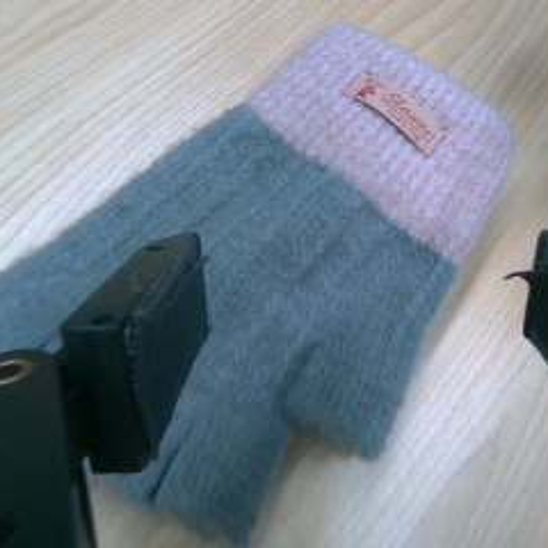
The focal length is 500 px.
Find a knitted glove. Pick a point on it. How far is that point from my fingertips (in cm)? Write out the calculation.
Where the fingertips would meet: at (355, 252), depth: about 10.8 cm
Knitted glove: at (332, 186), depth: about 16.2 cm
Forward = object depth - fingertip depth = 16.2 - 10.8 = 5.4 cm
Right of the fingertips: about -0.5 cm
Down from the fingertips: about -2.4 cm
Total distance = sqrt(forward^2 + right^2 + down^2) = sqrt(5.4^2 + (-0.5)^2 + (-2.4)^2) = 5.9 cm
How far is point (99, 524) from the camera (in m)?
0.128
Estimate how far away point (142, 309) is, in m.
0.076
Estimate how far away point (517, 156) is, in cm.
21.5
